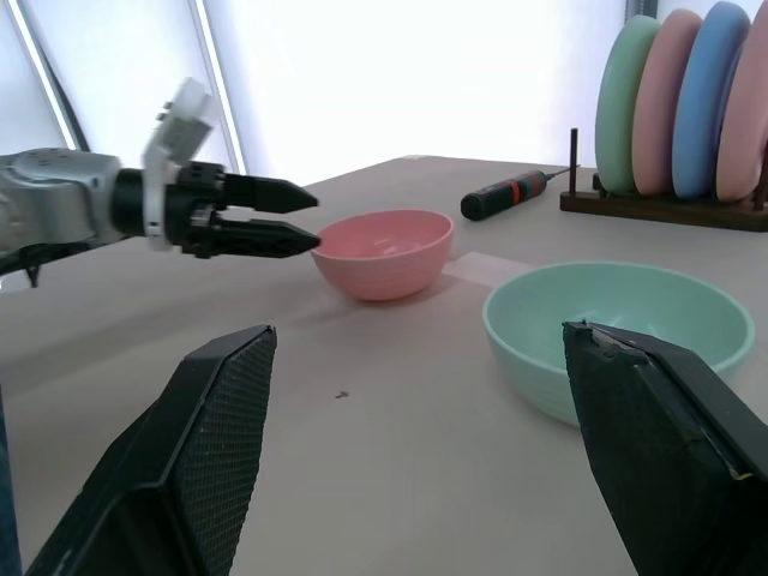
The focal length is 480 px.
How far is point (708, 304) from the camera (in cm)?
26.8
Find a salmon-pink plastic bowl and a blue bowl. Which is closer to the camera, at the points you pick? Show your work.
Salmon-pink plastic bowl: pixel (385, 267), depth ≈ 36.1 cm
Blue bowl: pixel (639, 297), depth ≈ 30.1 cm
Comparison: 30.1 < 36.1
Closer: blue bowl
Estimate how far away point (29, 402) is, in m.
0.35
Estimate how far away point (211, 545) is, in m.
0.07
